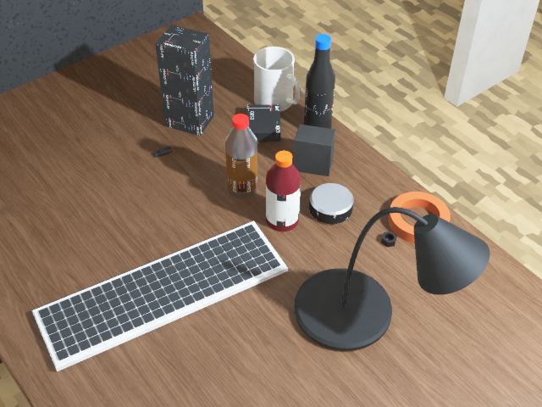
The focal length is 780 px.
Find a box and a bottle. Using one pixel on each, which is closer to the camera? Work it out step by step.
Box: at (264, 122), depth ~ 166.4 cm
Bottle: at (283, 193), depth ~ 141.3 cm
Depths: 141.3 < 166.4
Answer: bottle
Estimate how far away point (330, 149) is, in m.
1.54
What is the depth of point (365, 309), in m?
1.34
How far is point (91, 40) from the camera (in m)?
1.84
